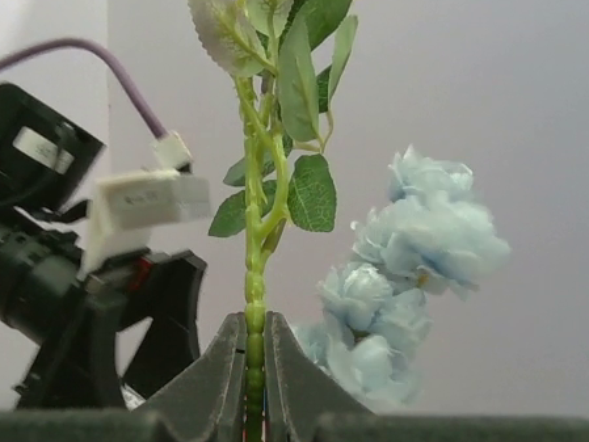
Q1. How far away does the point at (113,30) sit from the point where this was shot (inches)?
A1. The point at (113,30) lies at roughly 34.7 inches from the camera.

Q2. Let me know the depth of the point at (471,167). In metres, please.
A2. Relative to the camera, the point at (471,167) sits at a depth of 0.545 metres.

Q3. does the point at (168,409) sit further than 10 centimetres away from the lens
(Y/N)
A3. N.

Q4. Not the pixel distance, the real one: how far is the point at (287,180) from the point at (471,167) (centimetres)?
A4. The direct distance between the point at (287,180) and the point at (471,167) works out to 43.8 centimetres.

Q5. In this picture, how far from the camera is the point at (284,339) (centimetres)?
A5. The distance between the lens and the point at (284,339) is 11.8 centimetres.

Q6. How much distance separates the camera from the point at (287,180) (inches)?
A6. The estimated depth of the point at (287,180) from the camera is 5.9 inches.

